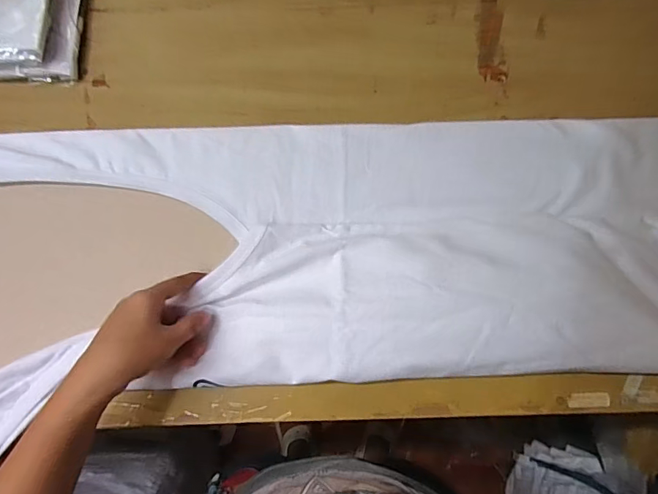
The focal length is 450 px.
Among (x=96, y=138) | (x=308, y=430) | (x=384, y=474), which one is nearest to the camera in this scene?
(x=384, y=474)

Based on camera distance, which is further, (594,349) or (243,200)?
(243,200)

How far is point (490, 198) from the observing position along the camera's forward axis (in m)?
0.435

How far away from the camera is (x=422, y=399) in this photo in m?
0.404

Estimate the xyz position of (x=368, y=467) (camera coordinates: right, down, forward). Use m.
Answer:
(0.038, 0.214, 0.430)

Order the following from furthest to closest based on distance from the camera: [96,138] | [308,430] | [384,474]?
1. [308,430]
2. [96,138]
3. [384,474]

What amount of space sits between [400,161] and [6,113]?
0.427 metres

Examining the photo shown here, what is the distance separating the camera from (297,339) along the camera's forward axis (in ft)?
1.287

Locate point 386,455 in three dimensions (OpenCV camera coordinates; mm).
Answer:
(142, 512, 1096)

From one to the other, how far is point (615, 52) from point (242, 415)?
0.546 m

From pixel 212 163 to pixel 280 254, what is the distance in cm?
12.1

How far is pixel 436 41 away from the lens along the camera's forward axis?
19.71 inches

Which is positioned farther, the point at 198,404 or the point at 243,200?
the point at 243,200

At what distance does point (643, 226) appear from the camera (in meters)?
0.432

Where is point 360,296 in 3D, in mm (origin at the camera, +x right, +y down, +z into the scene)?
(28, 43, 393)

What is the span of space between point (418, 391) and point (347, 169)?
0.223 meters

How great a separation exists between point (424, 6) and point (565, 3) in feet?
0.516

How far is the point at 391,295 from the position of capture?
39.0cm

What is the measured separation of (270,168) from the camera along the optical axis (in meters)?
0.458

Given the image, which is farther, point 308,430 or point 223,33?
point 308,430

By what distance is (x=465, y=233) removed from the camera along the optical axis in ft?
1.377

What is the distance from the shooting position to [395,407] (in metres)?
0.403

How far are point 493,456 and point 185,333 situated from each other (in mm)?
1027
